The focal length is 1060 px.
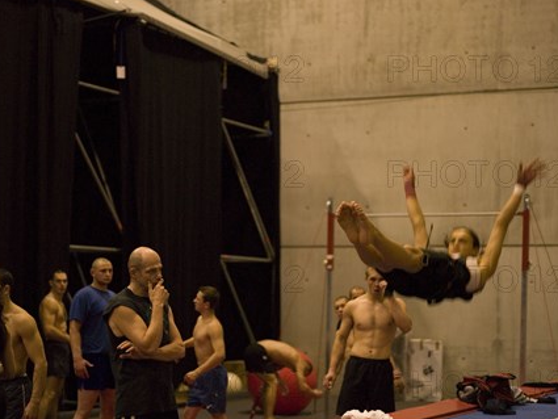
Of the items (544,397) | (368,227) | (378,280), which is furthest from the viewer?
(544,397)

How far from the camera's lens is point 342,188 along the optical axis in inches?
573

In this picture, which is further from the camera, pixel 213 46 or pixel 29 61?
pixel 213 46

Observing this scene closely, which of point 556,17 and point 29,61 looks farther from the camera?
point 556,17

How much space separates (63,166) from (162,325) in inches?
216

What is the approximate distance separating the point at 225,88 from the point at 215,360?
24.4 ft

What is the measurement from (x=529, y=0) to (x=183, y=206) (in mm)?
5163

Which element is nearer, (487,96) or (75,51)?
(75,51)

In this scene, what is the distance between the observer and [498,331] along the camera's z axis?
13.7m

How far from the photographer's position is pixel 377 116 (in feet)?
47.2

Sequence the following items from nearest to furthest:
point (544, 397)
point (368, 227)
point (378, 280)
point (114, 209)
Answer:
point (368, 227), point (378, 280), point (544, 397), point (114, 209)

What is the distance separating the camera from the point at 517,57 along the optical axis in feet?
44.9

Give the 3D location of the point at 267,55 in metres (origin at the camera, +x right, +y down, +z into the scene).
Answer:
(-0.17, -2.16, 14.97)

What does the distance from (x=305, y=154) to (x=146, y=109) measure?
3.31m

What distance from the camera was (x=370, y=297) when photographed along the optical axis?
8448 mm

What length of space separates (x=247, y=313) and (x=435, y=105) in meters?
3.92

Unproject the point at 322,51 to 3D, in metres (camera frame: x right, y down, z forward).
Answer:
(0.60, -2.17, 14.66)

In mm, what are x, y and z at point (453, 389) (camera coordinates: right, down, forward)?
(2257, 2324, 13640)

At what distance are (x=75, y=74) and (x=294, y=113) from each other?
4.47 metres

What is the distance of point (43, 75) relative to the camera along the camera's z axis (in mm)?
10689

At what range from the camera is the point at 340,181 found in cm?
1456

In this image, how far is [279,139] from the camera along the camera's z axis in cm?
1497

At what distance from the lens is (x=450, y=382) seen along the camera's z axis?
13.7 meters
